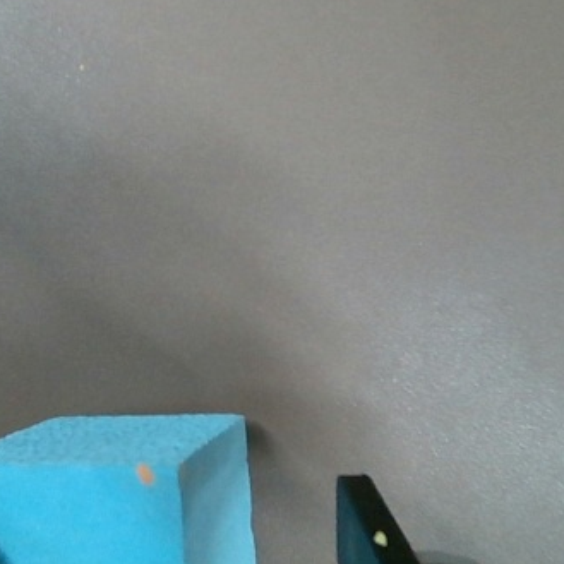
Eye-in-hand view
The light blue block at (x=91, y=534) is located 3.0 centimetres from the end effector's fingertips.
